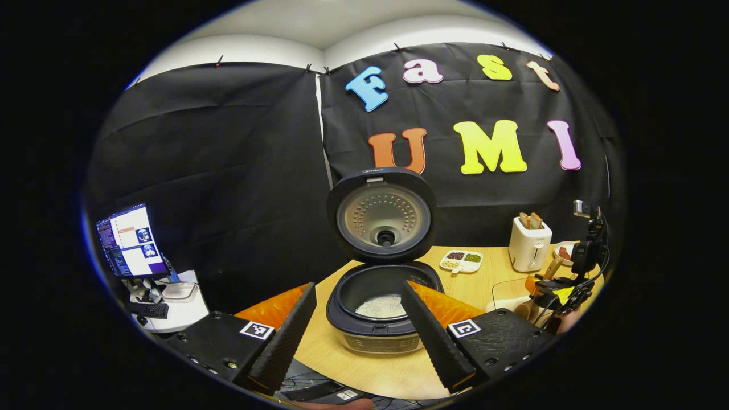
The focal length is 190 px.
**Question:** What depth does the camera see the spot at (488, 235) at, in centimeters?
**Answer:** 66.5

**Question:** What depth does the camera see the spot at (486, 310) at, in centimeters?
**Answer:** 29.3

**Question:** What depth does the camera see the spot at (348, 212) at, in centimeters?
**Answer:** 37.8

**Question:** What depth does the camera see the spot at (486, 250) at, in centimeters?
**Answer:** 57.6

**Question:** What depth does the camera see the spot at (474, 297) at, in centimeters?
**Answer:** 35.9

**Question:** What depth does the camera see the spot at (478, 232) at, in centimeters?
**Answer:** 68.9

